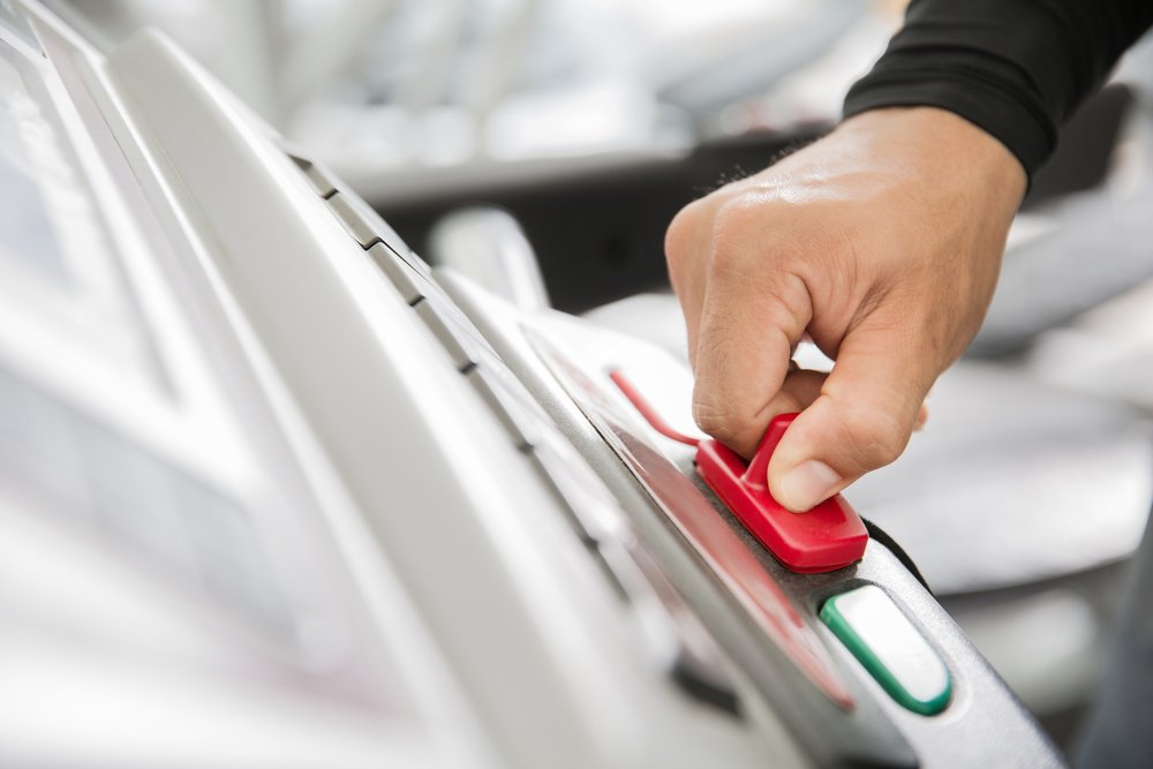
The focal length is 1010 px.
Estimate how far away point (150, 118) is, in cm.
30.0
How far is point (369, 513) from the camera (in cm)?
19.6
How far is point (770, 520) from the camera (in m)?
0.269
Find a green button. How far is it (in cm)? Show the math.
Location: (890, 648)
Edge pixels: (839, 595), (944, 707)
Size in the image = √((944 − 839)² + (707 − 595)²) = 154 px
Physical size ≈ 3.7 cm
Distance = focal length × physical size ÷ size in the image = 1010 × 3.7 ÷ 154 = 24.3 cm
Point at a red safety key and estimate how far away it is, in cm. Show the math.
Location: (759, 506)
Edge pixels: (609, 375), (853, 562)
Size in the image = √((853 − 609)² + (562 − 375)²) = 307 px
Physical size ≈ 8.3 cm
Distance = focal length × physical size ÷ size in the image = 1010 × 8.3 ÷ 307 = 27.3 cm
